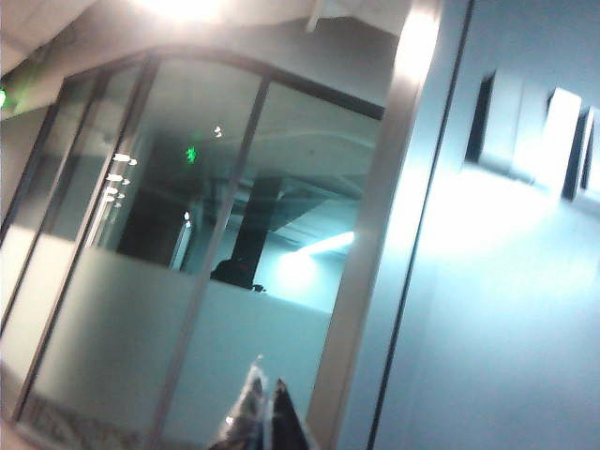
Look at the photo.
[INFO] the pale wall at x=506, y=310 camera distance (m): 0.36
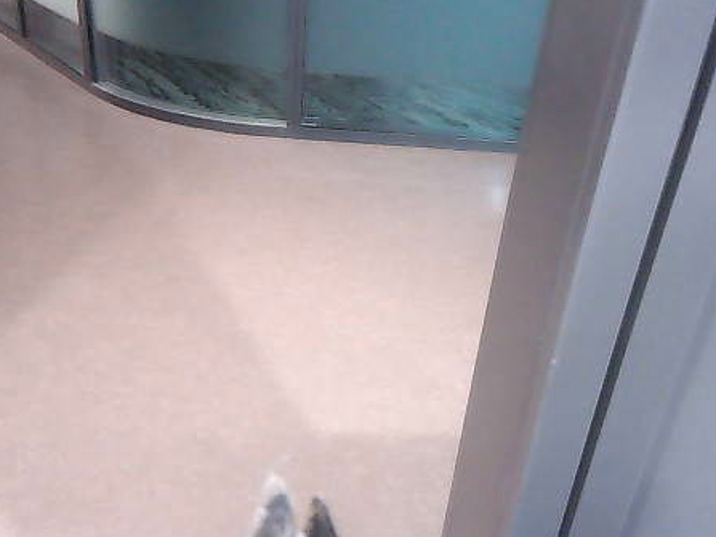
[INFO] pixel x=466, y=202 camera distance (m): 2.24
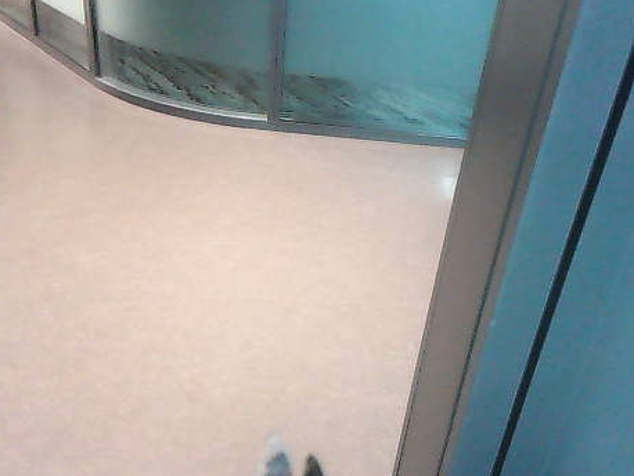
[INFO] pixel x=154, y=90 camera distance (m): 2.66
